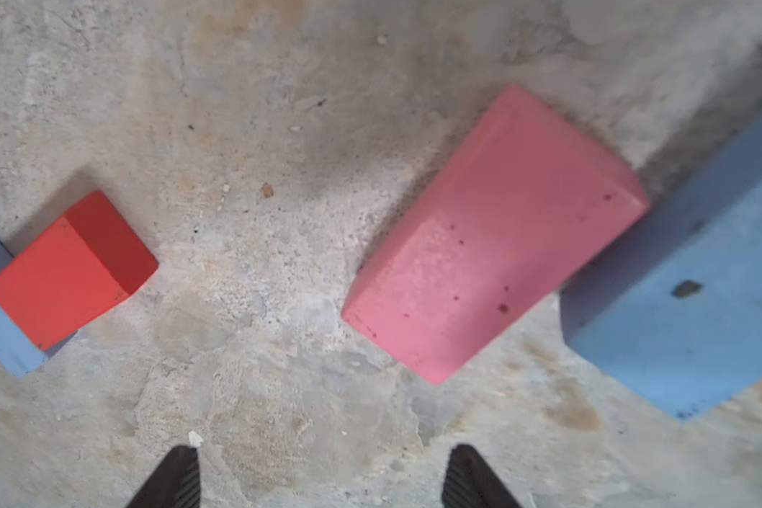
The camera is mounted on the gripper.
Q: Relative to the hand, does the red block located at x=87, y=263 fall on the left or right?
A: left
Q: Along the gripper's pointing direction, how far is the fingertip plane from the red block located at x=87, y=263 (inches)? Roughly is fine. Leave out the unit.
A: 2
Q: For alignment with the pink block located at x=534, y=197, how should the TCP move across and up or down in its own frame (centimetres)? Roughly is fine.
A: right: 4, then up: 5
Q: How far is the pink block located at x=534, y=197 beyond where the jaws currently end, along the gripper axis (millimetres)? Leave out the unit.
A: 16
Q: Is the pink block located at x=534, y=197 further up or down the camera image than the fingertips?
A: up
